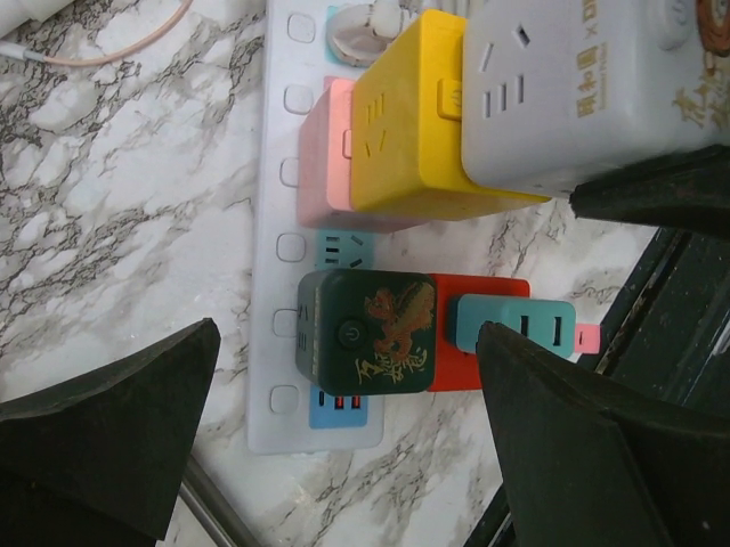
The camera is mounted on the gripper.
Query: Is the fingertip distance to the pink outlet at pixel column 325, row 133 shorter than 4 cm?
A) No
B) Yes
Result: A
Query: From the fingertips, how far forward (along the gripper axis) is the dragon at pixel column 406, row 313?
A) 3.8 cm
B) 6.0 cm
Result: A
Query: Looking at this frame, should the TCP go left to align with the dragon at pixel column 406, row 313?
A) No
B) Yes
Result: A
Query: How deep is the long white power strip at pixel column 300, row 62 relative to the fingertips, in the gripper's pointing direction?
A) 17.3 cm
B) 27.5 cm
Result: A
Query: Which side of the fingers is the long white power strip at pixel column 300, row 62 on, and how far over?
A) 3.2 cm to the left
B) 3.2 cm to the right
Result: A
